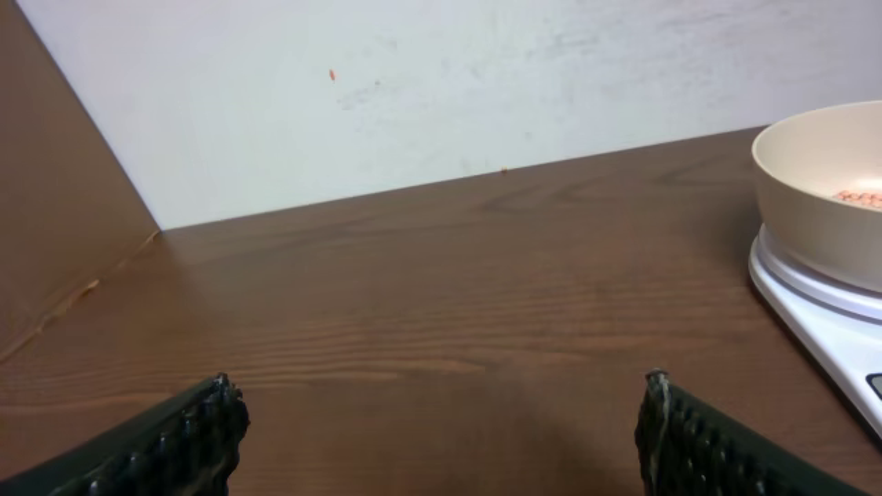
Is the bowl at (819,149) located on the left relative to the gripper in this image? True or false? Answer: False.
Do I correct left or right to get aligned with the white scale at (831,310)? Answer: right
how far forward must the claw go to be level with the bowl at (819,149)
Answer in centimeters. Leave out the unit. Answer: 25.7
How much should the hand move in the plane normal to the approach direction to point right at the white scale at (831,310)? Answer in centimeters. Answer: right by 23.5 / down by 7.9
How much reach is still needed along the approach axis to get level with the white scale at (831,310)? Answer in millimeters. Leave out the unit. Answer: 154
